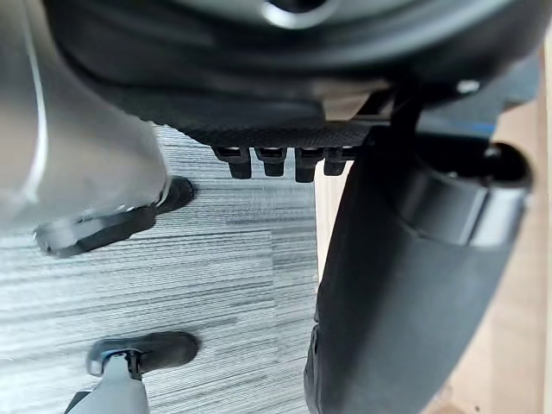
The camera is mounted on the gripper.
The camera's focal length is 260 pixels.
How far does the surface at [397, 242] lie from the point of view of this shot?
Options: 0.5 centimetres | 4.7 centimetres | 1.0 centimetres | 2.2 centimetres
4.7 centimetres
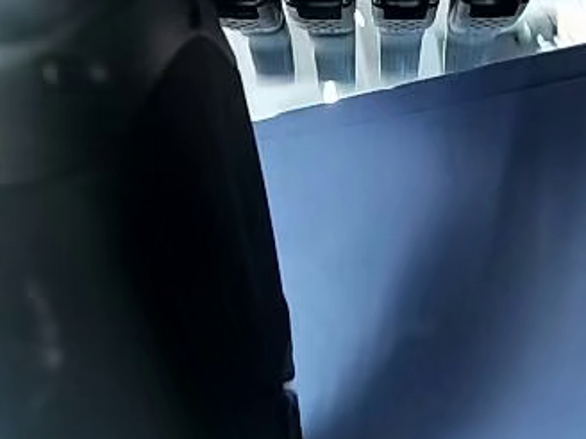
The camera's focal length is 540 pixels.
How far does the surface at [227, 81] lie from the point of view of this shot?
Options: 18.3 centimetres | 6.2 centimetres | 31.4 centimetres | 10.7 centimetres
6.2 centimetres
